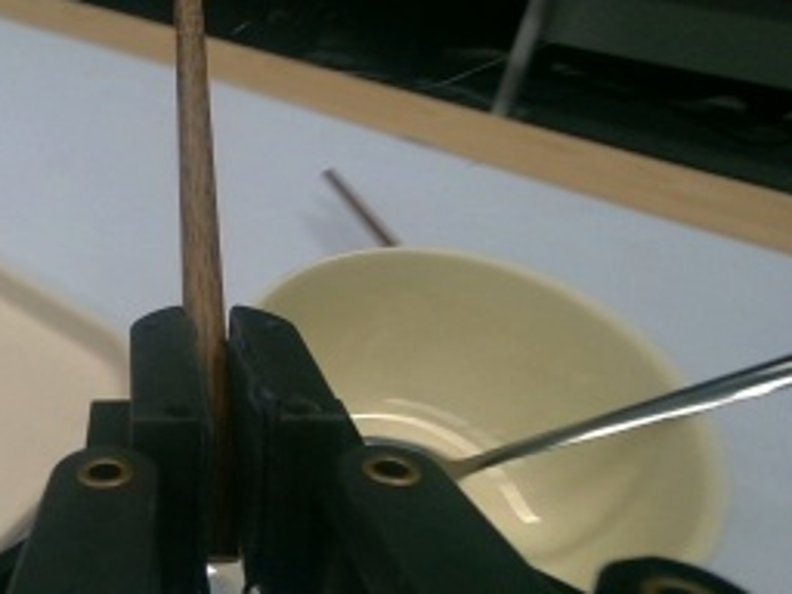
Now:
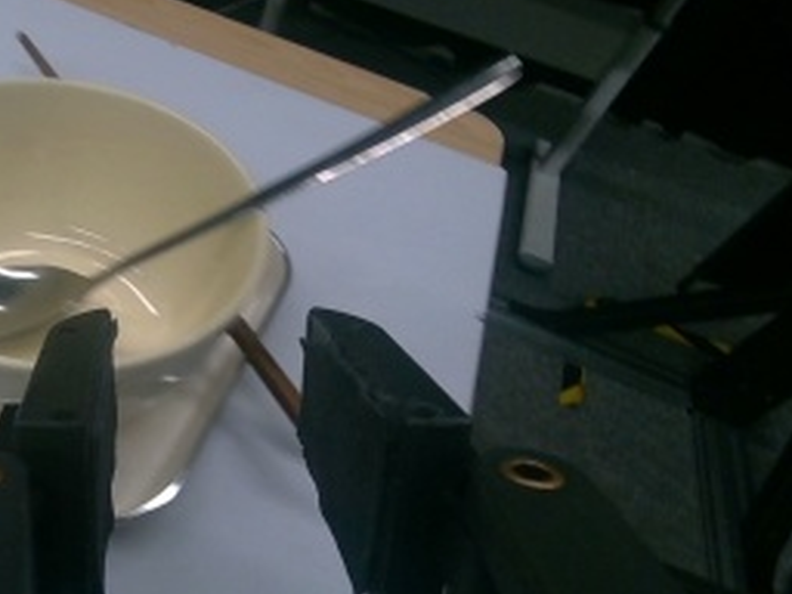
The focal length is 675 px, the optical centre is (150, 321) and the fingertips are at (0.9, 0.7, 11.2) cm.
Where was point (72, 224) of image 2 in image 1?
[428, 396]
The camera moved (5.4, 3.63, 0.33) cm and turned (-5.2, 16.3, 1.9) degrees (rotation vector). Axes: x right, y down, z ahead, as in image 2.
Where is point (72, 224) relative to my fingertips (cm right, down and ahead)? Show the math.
In image 1: (428, 396)
Lens distortion: small
With the camera's turn undone = (428, 396) rotated by (5.2, -16.3, -1.9) degrees = (222, 325)
Parallax in x = 222 - 72 = 150 px
Pixels from centre = 222 - 150 = 72 px
Depth = (focal length · move right - pixels from centre · move ahead) / parallax = (675 · 5.4 - 72 · 0.33) / 150 = (3645 - 23.76) / 150 = 3621.24 / 150 = 24.1 cm
Right of the camera = (x - centre x) · depth / focal length = (72 - 150) · 24.1 / 675 = -2.8 cm
Down from the camera = (y - centre y) · depth / focal length = (224 - 321) · 24.1 / 675 = -3.5 cm
Offset = (right, down, depth) - fingertips = (-2.8, -3.5, 24.1) - (0.9, 0.7, 11.2) = (-3.7, -4.2, 12.9) cm
Is that point where the fingertips would close? no
